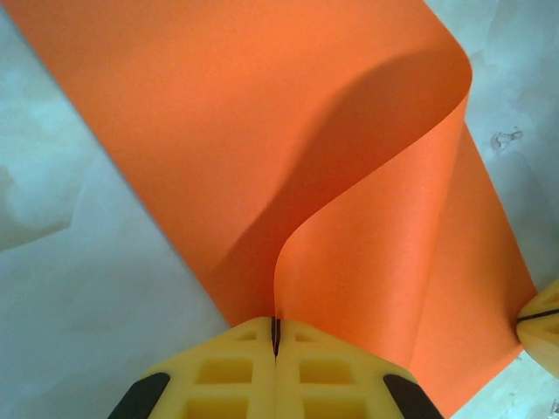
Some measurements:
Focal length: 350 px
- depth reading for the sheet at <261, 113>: 94 mm
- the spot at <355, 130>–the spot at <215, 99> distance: 42 mm
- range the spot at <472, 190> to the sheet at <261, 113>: 77 mm
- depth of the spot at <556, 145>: 126 mm
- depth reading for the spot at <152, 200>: 88 mm
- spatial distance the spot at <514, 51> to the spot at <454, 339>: 102 mm
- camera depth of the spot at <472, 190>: 116 mm
